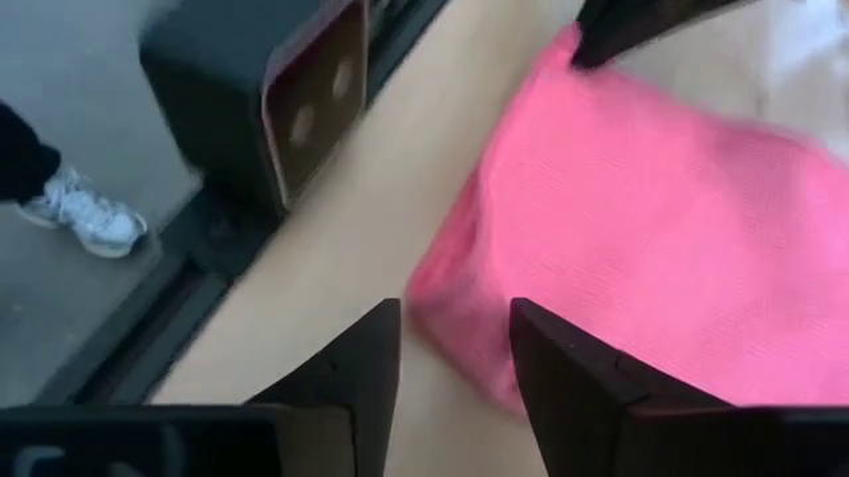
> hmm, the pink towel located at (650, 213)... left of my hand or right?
Right!
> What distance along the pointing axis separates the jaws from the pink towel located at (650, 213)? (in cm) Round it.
The pink towel located at (650, 213) is 4cm ahead.
